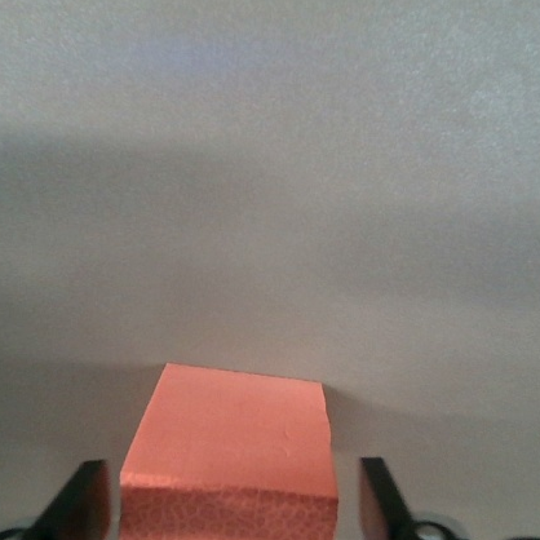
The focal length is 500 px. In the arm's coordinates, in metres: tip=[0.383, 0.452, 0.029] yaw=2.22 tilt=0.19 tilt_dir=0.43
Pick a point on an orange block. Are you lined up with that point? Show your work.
Orange block: at (229, 474)
Spot straight below the gripper: (234, 470)
Gap right in the picture: about 0.002 m
Gap up in the picture: about 0.020 m
Picture right, in the arm's axes = (cos(yaw), sin(yaw)) = (cos(2.22), sin(2.22)) = (-0.605, 0.797)
Picture up, in the arm's axes = (-sin(yaw), cos(yaw)) = (-0.797, -0.605)
Move = gap right * picture right + gap up * picture up = 0.002 * (-0.605, 0.797) + 0.020 * (-0.797, -0.605) = (-0.017, -0.011) m
New position = tip + move = (0.383, 0.452) + (-0.017, -0.011) = (0.366, 0.441) m
Length of the move = sqrt((-0.017)^2 + (-0.011)^2) = 0.02025 m
Lined up (within 0.02 m)? 0.02025 >= 0.02, so no
